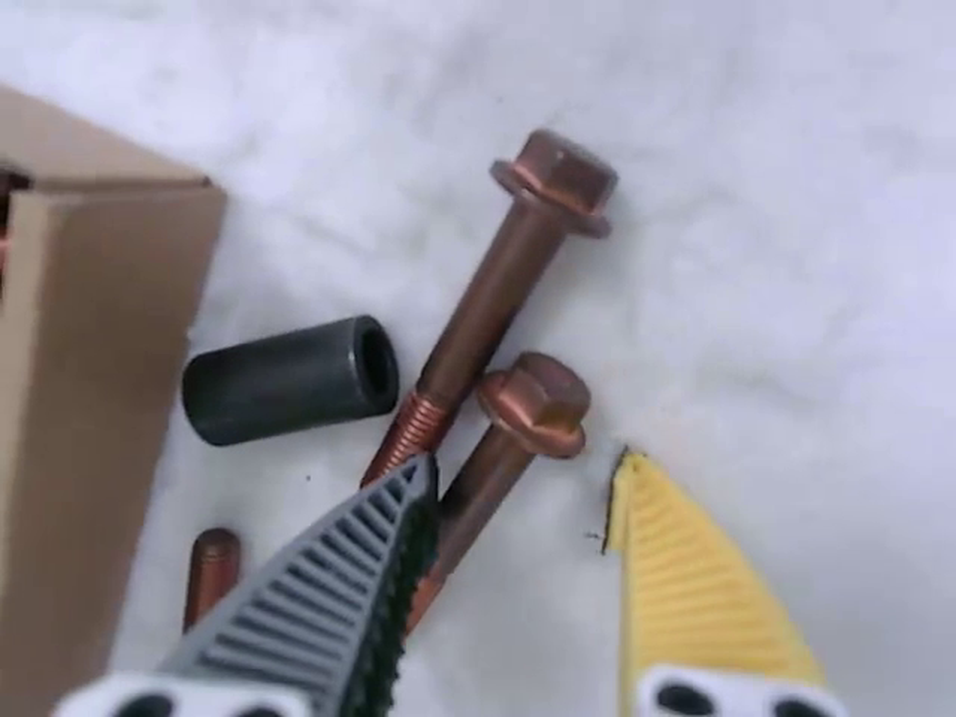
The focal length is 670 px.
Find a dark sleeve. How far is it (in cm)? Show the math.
Pixel: (286, 381)
Edges: (182, 404), (397, 359)
Size in the image = √((397 - 182)² + (404 - 359)²) = 220 px
Real size ≈ 4.1 cm
Depth = focal length · real size / size in the image = 670 · 4.1 / 220 = 12.5 cm
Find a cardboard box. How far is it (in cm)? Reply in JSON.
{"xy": [75, 375], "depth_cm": 10.7}
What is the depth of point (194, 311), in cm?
13.6
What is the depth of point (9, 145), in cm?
9.5
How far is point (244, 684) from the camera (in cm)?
7.7
